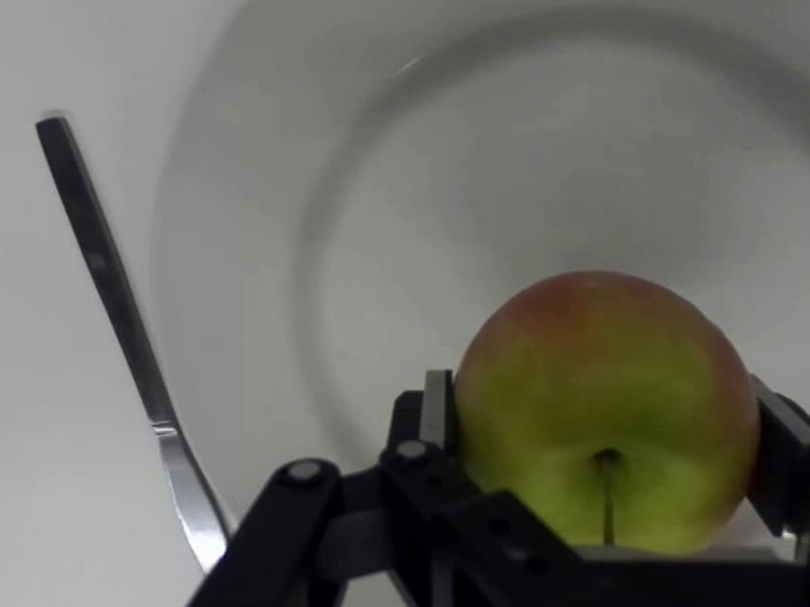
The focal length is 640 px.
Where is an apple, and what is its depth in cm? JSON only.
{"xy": [610, 364], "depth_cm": 13.0}
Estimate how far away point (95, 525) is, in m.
0.257
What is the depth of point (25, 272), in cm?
22.9
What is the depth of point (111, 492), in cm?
25.2
